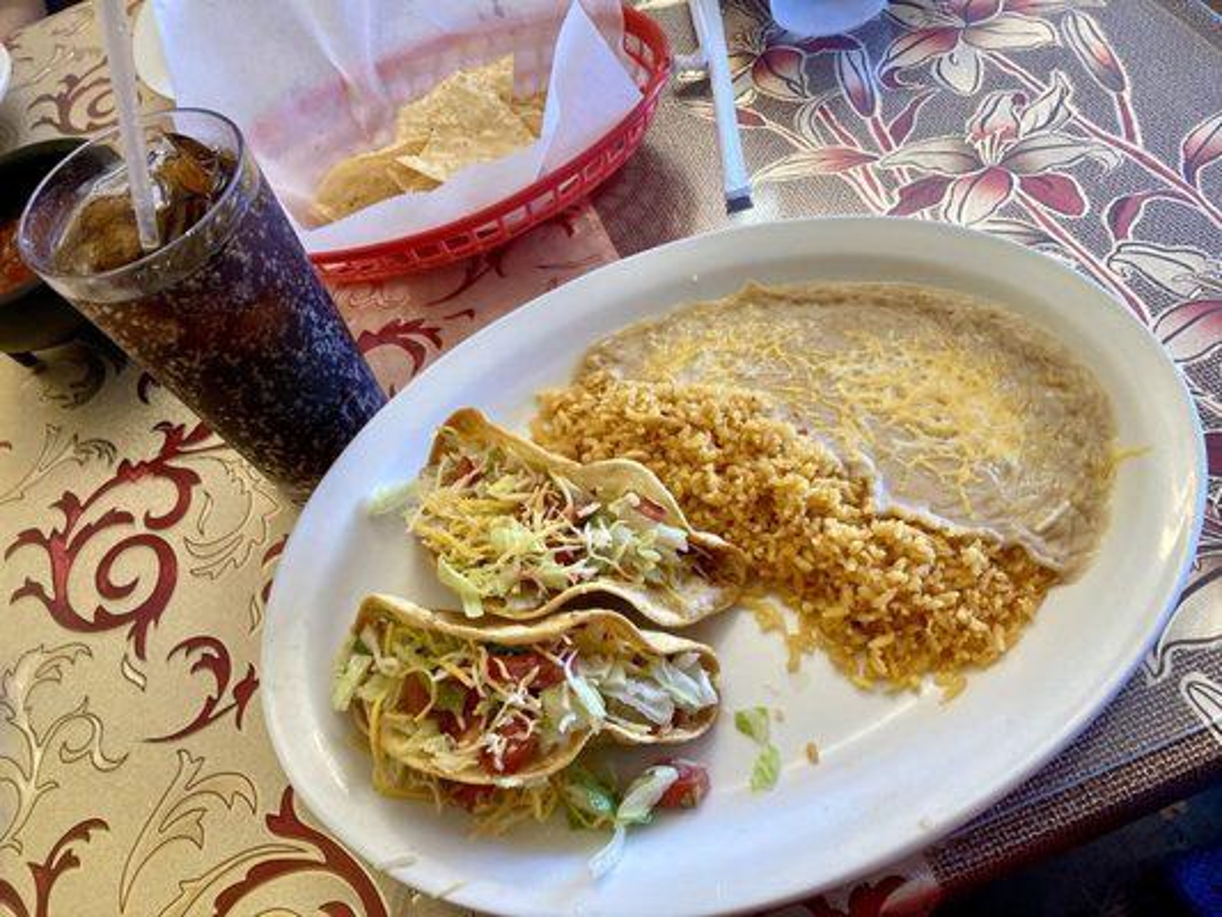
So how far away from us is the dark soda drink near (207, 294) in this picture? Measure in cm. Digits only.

48.4

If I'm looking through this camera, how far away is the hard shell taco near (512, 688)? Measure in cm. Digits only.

46.4

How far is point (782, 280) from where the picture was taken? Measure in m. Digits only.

0.582

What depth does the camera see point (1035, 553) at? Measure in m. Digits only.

0.487

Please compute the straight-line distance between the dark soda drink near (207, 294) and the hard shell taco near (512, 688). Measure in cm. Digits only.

16.6

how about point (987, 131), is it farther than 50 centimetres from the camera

yep

